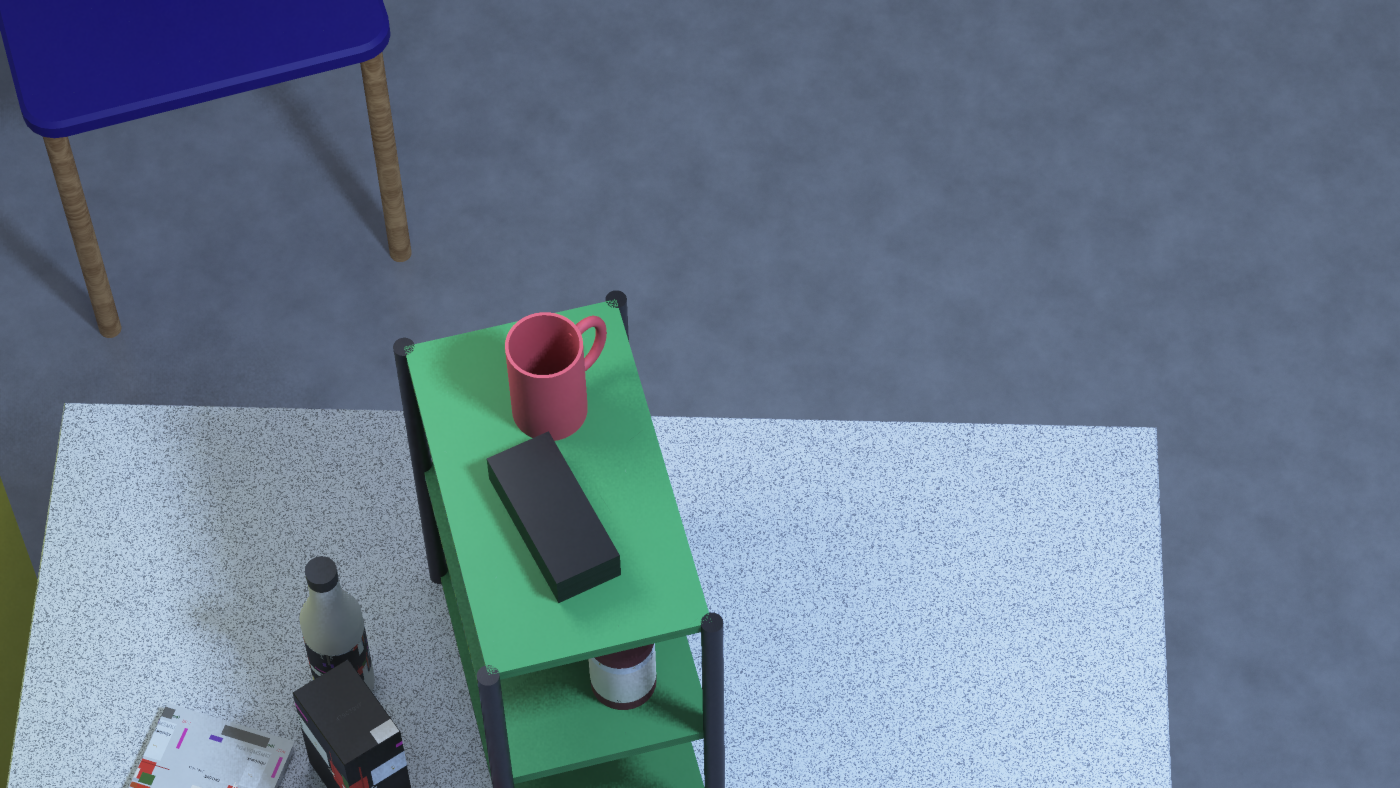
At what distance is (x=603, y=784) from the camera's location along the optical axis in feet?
11.157

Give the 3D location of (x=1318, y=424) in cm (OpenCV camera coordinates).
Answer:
(76.7, 3.8, 433.3)

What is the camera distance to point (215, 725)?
3436 millimetres

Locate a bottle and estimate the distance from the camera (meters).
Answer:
[333, 623], 3.328 meters

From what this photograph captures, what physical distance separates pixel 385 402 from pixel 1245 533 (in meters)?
1.074

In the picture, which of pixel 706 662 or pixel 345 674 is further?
pixel 345 674

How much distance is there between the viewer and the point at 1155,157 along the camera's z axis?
454.8cm

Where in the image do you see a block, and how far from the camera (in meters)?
(554,517), 3.034 meters

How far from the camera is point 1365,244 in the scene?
4.473 m

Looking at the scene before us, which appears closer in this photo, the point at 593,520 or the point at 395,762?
the point at 593,520

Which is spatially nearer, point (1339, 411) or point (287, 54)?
point (287, 54)

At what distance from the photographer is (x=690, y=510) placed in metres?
3.575

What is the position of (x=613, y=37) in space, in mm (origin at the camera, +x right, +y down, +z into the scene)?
(-115, -475, 4660)

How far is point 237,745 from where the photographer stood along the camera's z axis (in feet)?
11.233

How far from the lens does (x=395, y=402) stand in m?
4.365

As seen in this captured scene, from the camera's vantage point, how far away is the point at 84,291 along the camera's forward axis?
4.457 meters

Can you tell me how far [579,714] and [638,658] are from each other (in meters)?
0.110

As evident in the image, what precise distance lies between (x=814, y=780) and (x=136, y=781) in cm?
66.1

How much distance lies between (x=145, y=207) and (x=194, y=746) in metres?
1.266
